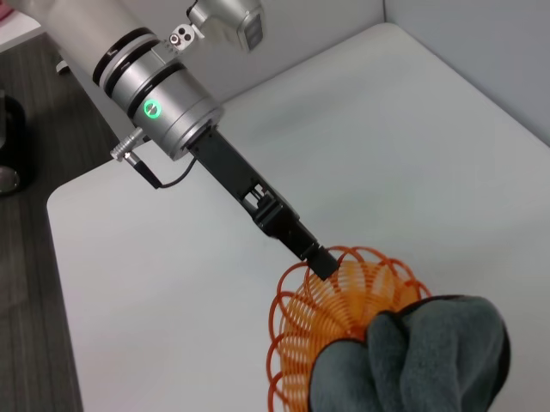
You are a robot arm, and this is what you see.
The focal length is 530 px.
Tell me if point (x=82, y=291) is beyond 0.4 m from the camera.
Yep.

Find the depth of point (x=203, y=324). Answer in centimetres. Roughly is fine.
54

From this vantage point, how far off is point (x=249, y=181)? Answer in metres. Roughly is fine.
0.33

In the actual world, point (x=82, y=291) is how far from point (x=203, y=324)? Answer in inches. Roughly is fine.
6

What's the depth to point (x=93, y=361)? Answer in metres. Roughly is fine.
0.56

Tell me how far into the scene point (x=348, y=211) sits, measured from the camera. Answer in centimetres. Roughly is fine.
57

